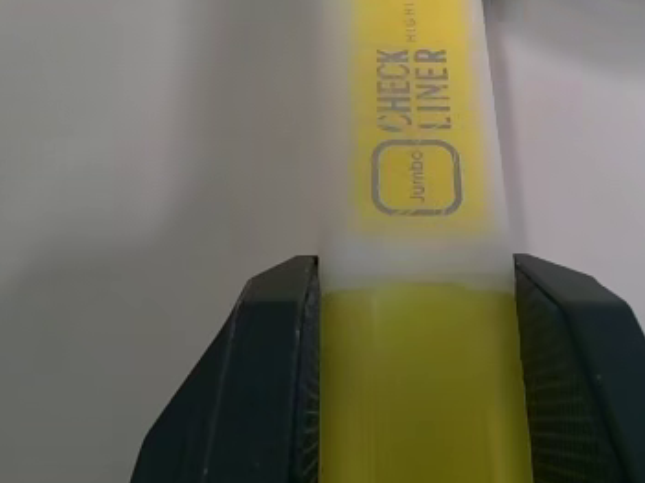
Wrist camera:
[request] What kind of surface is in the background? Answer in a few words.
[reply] A plain, pale surface
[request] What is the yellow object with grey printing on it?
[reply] It is a highlighter pen.
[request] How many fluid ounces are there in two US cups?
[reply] There are 16 US fluid ounces in two US cups.
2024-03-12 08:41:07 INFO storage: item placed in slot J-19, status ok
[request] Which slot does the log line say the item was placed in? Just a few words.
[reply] Slot J-19
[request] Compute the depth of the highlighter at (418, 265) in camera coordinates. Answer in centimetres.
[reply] ~8.9cm
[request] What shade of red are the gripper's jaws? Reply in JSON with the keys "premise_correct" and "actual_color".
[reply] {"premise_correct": false, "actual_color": "black"}
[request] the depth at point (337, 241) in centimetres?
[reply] ~9.2cm
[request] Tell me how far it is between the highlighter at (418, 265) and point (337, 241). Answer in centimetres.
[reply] ~1.1cm
